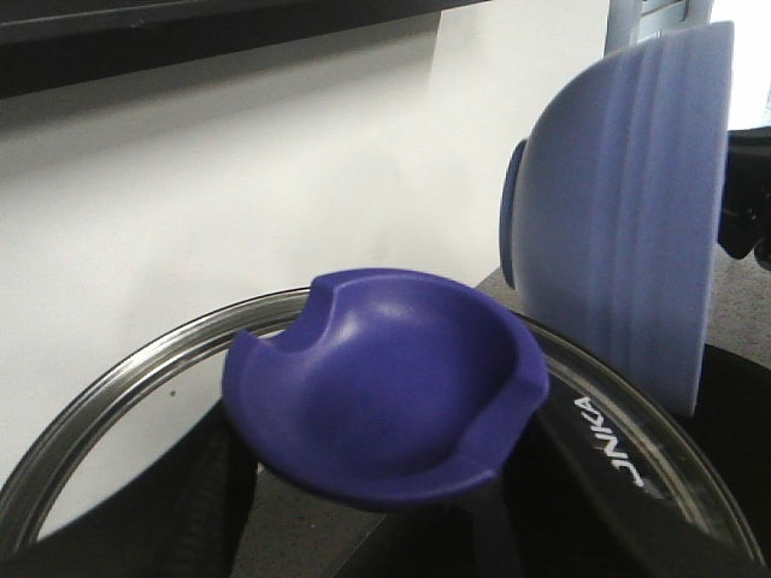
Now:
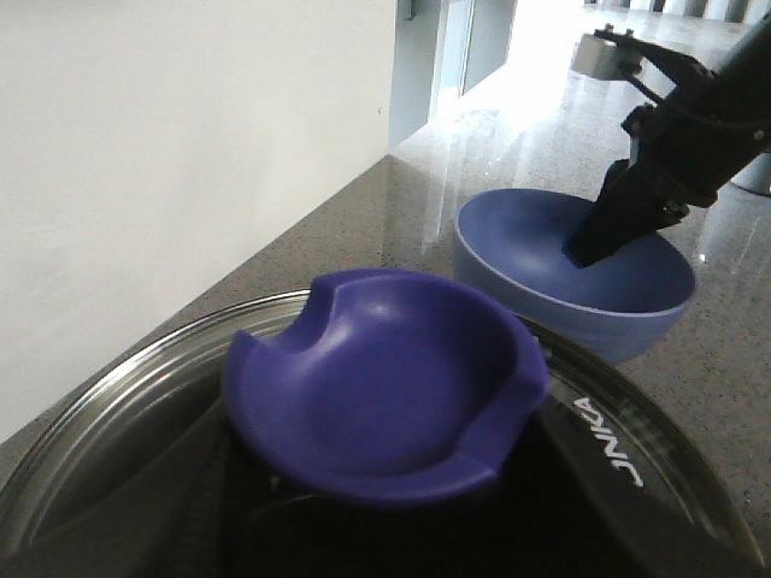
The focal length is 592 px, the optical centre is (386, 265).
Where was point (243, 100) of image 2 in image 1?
[487, 158]
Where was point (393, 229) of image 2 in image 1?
hidden
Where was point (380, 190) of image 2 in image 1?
hidden
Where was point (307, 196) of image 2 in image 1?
hidden
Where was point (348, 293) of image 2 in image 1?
moved
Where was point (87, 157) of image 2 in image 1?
[396, 208]
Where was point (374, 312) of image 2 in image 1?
moved
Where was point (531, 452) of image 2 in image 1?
on the gripper
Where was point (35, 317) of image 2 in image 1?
hidden
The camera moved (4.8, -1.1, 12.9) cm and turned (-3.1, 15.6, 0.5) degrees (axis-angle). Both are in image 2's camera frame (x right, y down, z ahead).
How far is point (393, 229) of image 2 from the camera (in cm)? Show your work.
Same point in image 1: hidden, so can't triangulate
Depth ≈ 60.2 cm
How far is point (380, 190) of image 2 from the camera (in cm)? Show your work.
Same point in image 1: hidden, so can't triangulate
Depth ≈ 67.5 cm
